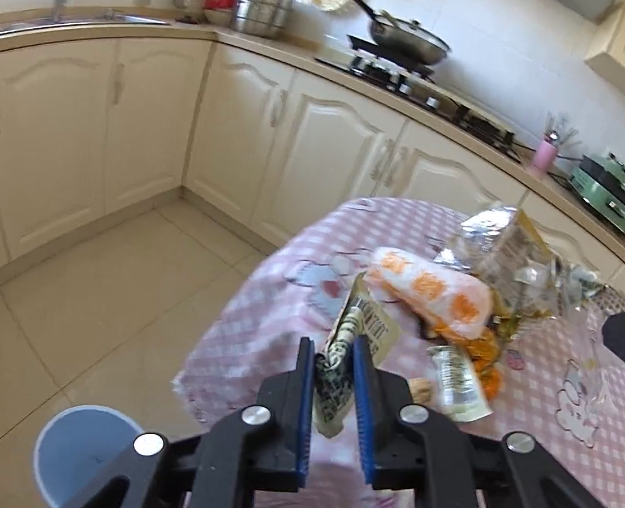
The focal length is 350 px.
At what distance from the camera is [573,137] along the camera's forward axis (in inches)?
43.57

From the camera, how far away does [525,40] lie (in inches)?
41.44

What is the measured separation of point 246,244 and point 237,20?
105.6cm

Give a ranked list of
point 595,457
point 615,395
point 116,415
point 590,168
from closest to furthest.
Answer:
1. point 595,457
2. point 615,395
3. point 116,415
4. point 590,168

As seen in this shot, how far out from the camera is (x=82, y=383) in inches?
29.55

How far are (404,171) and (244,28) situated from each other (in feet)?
3.454

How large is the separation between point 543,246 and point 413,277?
0.556ft

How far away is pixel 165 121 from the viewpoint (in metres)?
1.174

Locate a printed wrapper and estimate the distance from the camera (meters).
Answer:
(336, 374), 0.117 meters

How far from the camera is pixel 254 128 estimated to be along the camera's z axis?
47.39 inches

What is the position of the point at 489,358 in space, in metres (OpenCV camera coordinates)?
(0.151, 0.090, 0.262)

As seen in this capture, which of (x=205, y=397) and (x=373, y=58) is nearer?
(x=205, y=397)

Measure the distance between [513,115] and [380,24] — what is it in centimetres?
68.7

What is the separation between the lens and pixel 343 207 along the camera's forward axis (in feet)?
1.429

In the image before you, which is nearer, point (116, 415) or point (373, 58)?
point (116, 415)

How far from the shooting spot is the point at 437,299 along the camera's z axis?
0.268 meters

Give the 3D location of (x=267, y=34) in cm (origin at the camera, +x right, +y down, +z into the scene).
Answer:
(-22.3, -102.3, 138.8)

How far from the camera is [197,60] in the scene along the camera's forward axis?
3.646ft
